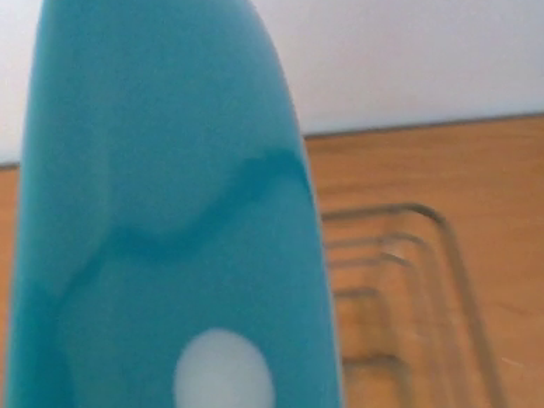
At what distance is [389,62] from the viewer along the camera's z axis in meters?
0.491

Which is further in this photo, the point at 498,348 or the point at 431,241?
the point at 431,241

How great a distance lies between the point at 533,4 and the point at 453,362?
0.957 ft

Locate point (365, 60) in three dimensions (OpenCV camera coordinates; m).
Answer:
(0.079, -0.123, 0.485)

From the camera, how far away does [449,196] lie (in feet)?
1.747

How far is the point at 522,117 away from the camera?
22.73 inches

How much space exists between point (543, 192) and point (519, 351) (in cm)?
15.8

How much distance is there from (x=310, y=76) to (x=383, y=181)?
0.411 feet

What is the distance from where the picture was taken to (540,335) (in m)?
0.469

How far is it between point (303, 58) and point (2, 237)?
32.7cm

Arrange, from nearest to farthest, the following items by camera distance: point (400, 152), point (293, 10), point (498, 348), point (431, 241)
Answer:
1. point (293, 10)
2. point (498, 348)
3. point (431, 241)
4. point (400, 152)

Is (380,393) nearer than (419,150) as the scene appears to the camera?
Yes

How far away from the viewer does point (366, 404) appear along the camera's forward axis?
43.9cm

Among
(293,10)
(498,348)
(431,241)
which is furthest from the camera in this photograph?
(431,241)

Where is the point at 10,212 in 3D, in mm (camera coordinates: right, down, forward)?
(-258, 8, 519)

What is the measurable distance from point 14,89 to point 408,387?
414mm

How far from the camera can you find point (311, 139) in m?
0.564

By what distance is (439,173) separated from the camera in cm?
54.5

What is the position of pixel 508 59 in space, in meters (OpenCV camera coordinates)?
(0.208, -0.128, 0.508)

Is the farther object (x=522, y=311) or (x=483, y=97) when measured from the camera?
(x=483, y=97)

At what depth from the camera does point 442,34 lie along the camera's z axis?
0.469 m

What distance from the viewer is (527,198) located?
0.532 meters

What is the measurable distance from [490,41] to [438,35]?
0.049 meters
